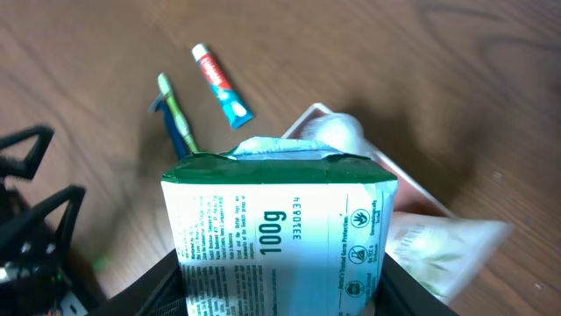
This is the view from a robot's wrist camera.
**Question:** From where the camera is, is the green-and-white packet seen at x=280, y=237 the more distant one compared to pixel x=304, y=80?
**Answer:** no

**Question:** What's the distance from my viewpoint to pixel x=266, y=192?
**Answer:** 6.3 cm

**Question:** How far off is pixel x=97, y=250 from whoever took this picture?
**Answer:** 44.7 cm

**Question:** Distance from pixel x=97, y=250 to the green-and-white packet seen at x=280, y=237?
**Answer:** 49.3 cm

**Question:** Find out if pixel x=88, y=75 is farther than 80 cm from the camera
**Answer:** no

